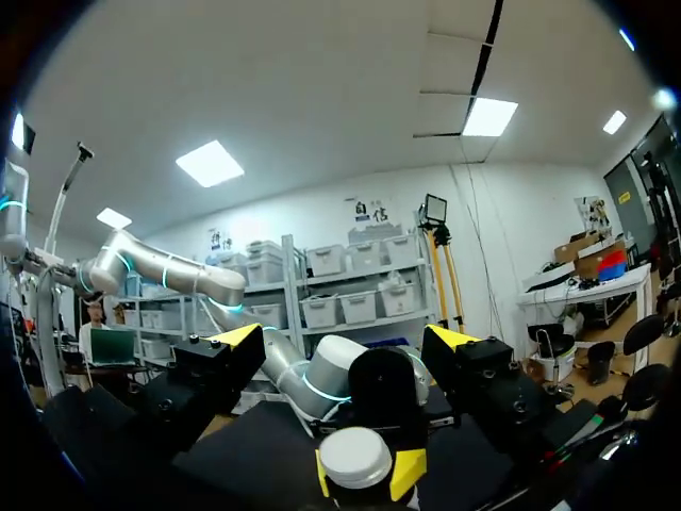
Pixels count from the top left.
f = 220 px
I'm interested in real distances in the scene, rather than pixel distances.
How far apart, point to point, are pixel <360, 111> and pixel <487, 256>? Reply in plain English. 6.5 feet or so.
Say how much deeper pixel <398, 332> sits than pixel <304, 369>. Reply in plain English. It's 5.5 feet deeper.
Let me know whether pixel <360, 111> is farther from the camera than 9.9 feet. No
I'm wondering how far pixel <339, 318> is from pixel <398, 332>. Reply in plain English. Roughly 2.3 feet in a straight line.
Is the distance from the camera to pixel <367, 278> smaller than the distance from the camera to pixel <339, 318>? No
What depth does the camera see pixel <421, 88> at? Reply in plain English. It's about 4.8 feet away.
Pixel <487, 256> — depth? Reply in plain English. Approximately 7.1 feet.
